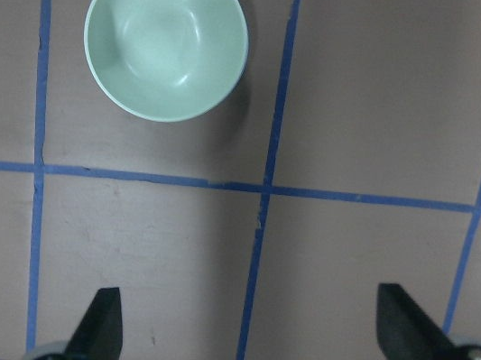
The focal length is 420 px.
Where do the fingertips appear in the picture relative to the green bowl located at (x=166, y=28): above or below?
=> below
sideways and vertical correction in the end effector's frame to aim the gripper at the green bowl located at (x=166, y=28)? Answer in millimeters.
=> left 60 mm, then up 142 mm
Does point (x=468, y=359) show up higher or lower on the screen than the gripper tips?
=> lower
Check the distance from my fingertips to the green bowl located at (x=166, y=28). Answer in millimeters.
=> roughly 306 mm
